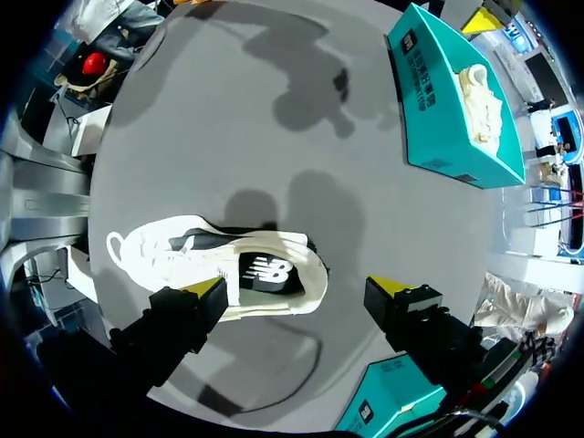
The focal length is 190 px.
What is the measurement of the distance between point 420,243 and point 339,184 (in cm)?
18.5

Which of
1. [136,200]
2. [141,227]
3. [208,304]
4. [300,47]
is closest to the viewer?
[208,304]

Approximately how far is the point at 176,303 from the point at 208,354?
30.3 cm

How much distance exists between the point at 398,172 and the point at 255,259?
0.260m

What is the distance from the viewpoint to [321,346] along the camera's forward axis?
270 millimetres

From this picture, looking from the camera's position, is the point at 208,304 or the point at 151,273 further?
the point at 151,273

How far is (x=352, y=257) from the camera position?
0.910 feet

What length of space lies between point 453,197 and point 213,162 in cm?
44.9

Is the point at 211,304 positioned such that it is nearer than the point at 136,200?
Yes

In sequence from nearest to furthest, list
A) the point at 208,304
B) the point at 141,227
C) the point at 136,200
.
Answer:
1. the point at 208,304
2. the point at 141,227
3. the point at 136,200

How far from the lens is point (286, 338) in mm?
265

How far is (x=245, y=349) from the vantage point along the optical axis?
0.843ft

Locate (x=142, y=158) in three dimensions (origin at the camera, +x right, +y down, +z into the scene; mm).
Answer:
(-260, -88, 244)

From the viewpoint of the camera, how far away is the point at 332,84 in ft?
0.920

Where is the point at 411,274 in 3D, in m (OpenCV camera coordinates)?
(0.205, 0.114, 0.289)

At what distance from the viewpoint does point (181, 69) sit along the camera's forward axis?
0.252 meters

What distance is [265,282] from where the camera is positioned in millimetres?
221

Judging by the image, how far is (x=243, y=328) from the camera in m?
0.258

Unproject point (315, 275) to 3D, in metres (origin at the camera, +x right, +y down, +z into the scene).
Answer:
(0.018, 0.060, 0.172)

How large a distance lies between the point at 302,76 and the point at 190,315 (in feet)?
1.153

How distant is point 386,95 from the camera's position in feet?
0.955

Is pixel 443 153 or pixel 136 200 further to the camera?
pixel 136 200

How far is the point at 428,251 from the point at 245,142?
0.366 metres
